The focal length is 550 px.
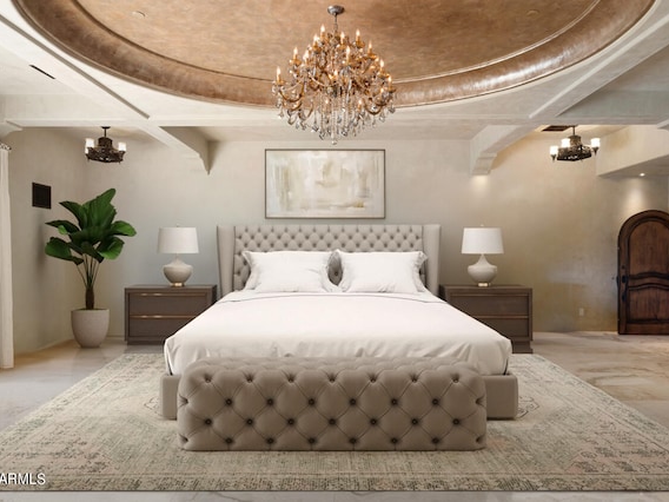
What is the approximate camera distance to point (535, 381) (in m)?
4.43

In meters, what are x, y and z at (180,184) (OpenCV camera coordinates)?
(-1.86, -0.81, 6.66)

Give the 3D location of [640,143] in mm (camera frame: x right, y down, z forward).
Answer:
(3355, -1183, 6021)

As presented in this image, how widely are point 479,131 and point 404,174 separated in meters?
1.00

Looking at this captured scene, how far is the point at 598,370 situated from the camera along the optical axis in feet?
15.9

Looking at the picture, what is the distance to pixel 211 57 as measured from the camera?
3.98 metres

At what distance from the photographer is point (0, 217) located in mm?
4821

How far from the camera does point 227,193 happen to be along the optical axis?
6650mm

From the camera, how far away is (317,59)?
3.20 meters

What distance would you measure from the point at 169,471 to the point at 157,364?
257 cm

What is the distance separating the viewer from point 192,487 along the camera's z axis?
2.47 meters

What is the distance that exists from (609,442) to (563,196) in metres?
4.42

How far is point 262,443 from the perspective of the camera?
9.48 ft

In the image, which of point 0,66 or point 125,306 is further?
point 125,306

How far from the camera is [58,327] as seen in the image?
246 inches

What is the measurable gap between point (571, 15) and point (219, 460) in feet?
10.3

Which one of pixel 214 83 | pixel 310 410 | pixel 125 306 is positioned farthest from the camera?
pixel 125 306

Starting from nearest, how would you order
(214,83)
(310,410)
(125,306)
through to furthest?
(310,410)
(214,83)
(125,306)

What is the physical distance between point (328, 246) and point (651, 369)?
11.2ft

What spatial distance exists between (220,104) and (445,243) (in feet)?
10.8

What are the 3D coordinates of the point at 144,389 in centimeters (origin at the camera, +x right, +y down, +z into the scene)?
(-144, 105, 417)

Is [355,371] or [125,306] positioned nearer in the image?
[355,371]
